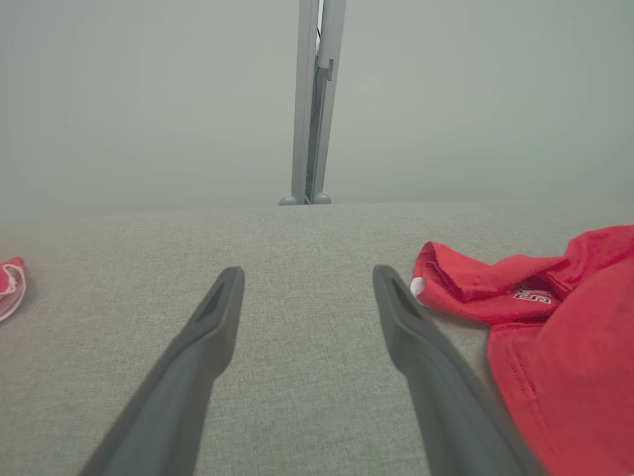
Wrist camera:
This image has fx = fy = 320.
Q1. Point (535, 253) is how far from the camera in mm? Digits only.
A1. 356

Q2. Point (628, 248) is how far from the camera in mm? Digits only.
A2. 264

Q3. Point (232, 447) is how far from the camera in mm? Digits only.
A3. 168

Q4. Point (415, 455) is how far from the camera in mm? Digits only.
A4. 171

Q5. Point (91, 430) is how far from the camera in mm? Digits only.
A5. 169

